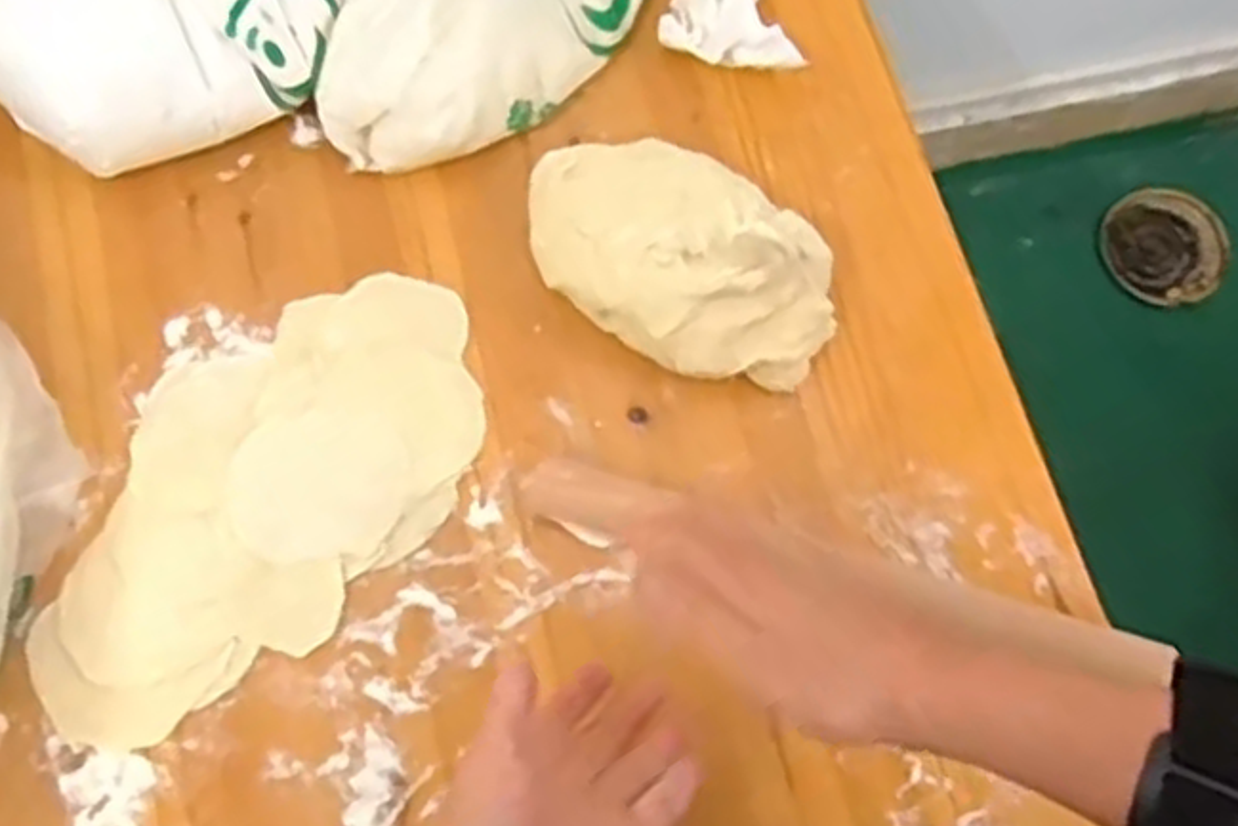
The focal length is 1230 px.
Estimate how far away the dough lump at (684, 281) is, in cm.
59.4
